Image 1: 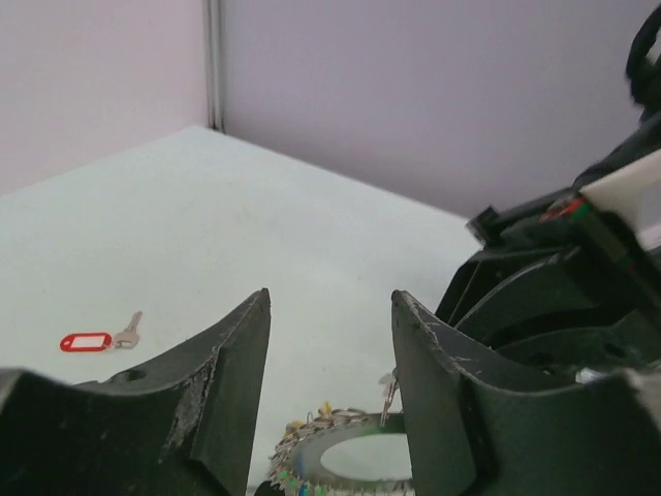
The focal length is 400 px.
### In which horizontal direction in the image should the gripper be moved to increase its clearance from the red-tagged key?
Right

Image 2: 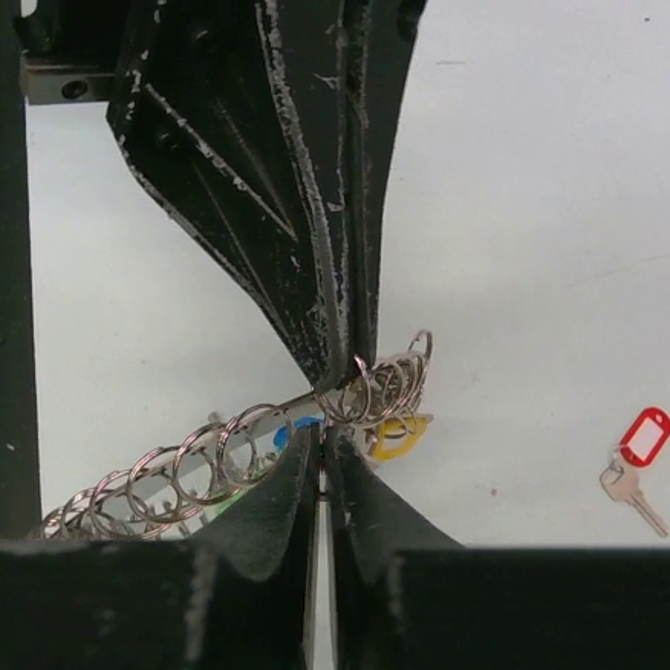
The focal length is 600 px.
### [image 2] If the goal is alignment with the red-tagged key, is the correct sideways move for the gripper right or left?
Right

